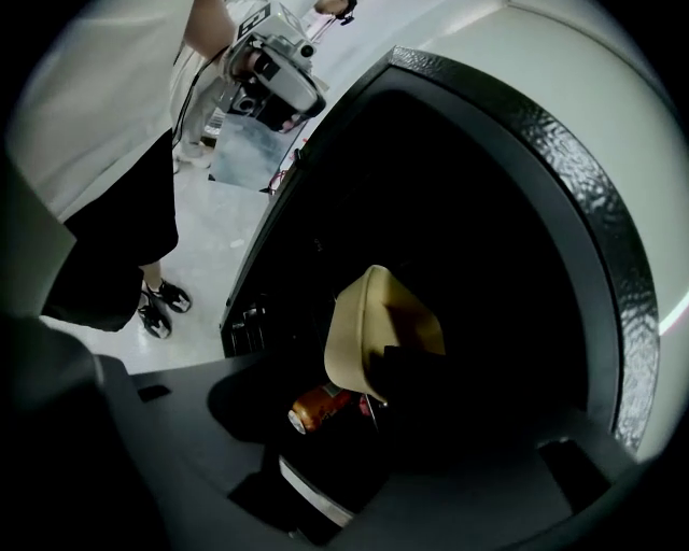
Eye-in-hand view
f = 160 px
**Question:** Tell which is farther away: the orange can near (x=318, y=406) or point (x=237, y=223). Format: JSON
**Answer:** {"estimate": "point (x=237, y=223)"}

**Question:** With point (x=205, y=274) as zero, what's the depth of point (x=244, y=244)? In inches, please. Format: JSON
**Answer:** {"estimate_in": 9.6}

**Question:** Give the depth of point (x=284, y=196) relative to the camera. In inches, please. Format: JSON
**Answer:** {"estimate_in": 5.3}

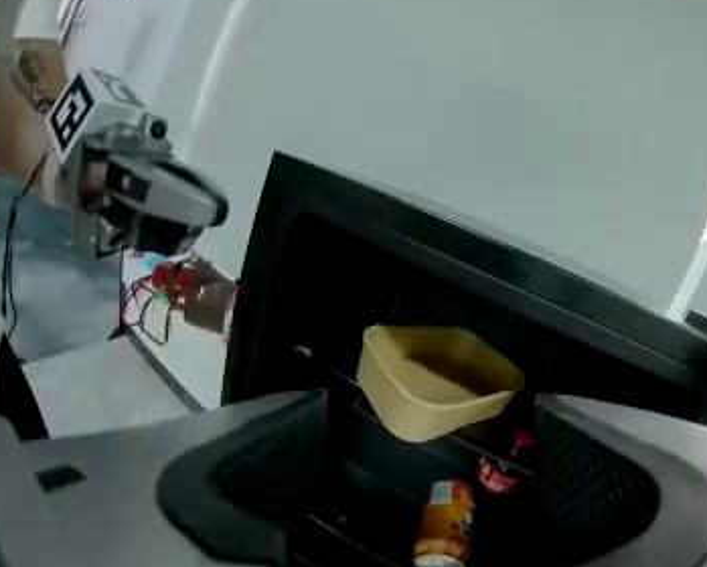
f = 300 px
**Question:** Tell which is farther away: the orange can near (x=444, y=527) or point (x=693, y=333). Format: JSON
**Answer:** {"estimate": "orange can near (x=444, y=527)"}

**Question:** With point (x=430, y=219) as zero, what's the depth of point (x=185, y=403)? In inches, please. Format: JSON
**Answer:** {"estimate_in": 39.6}

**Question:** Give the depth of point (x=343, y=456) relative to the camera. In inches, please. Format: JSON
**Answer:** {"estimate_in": 24.0}

